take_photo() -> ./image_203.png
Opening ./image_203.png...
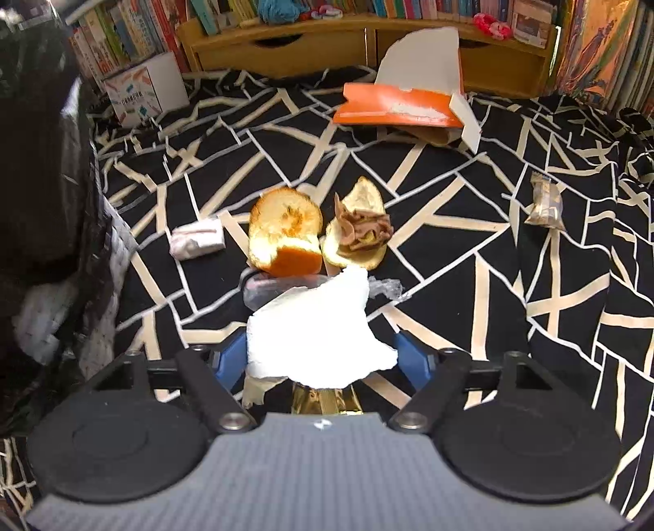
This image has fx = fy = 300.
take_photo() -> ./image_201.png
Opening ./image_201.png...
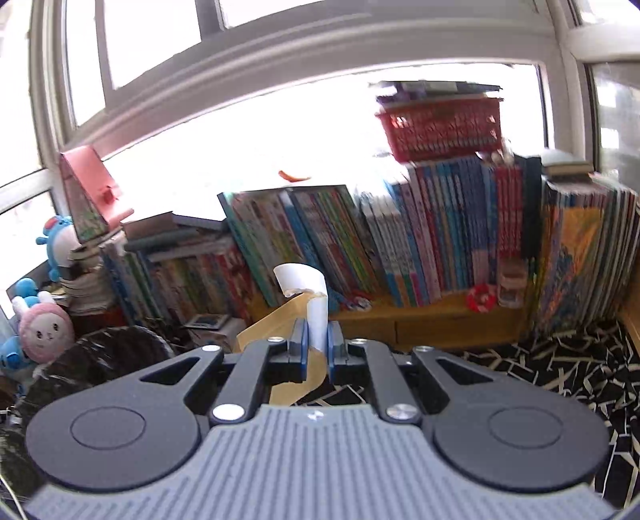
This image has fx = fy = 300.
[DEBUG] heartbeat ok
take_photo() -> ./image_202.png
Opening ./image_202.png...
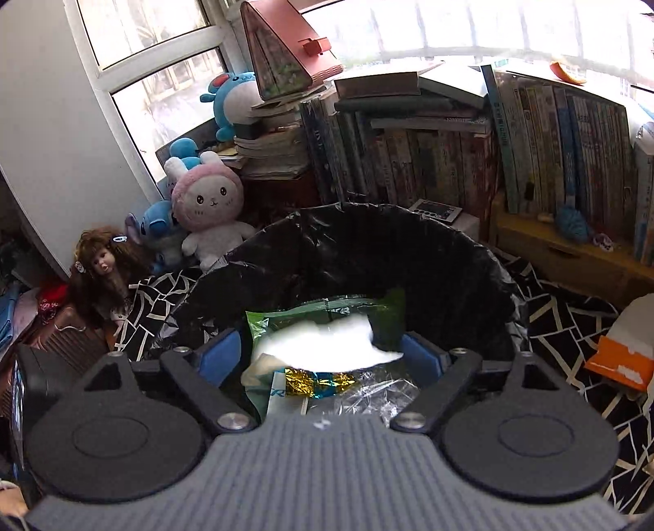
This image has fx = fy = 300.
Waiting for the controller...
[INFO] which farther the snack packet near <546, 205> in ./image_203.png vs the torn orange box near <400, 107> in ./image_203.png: the torn orange box
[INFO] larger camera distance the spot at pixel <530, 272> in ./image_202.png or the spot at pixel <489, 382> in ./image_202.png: the spot at pixel <530, 272> in ./image_202.png
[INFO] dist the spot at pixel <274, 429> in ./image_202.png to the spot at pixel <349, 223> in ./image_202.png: 247 millimeters
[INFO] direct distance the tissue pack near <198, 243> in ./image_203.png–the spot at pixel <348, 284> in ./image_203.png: 124 millimeters
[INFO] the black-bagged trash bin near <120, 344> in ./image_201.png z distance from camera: 307 millimeters
